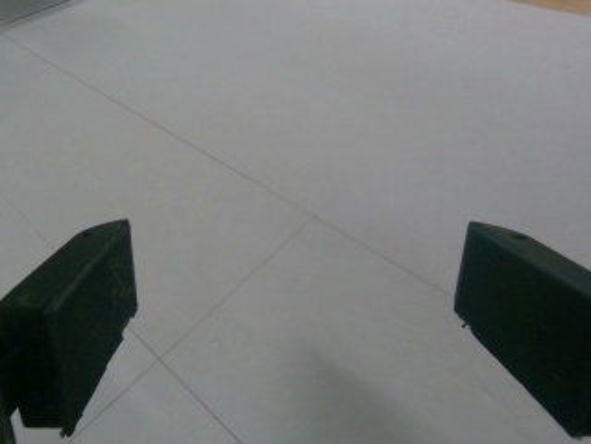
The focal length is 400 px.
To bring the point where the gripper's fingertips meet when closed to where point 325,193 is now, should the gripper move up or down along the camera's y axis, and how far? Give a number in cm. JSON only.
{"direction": "up", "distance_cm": 2.1}

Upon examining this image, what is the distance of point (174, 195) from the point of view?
0.669ft

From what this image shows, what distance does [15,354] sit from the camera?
0.059 m

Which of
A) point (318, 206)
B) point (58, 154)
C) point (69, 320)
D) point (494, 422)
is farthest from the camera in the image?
point (58, 154)

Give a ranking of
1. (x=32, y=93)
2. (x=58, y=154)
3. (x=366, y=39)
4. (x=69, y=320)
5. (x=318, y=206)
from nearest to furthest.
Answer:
(x=69, y=320), (x=318, y=206), (x=58, y=154), (x=32, y=93), (x=366, y=39)

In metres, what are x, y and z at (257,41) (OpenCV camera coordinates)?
(-0.031, -0.144, 0.318)

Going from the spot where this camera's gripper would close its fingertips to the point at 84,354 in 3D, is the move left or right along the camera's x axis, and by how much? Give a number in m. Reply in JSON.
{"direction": "left", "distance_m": 0.035}

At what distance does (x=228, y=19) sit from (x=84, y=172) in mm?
210

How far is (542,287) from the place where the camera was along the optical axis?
7.8 cm

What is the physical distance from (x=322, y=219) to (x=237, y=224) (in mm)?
41

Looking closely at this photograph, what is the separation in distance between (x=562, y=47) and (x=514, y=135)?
0.402 ft

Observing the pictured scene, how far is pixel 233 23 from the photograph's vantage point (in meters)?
0.342

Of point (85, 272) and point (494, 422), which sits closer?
point (85, 272)

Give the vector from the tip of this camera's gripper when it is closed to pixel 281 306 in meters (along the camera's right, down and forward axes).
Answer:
(-0.004, 0.027, 0.050)

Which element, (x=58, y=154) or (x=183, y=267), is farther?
(x=58, y=154)

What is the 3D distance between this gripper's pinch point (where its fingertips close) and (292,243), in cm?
7.1

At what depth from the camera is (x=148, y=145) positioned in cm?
23.1

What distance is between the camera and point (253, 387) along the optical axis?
14.1 cm

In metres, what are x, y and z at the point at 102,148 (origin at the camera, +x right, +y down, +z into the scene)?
(-0.115, -0.043, 0.229)

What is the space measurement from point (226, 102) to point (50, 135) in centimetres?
11.3

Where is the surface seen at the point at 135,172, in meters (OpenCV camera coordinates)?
(-0.089, -0.027, 0.215)

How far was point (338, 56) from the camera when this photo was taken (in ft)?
0.981

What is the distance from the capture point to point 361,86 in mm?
272

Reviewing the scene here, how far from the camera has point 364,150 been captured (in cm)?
22.7

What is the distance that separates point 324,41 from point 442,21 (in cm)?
10.1

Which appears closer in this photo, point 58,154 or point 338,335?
point 338,335

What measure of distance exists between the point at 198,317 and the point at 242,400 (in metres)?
0.037
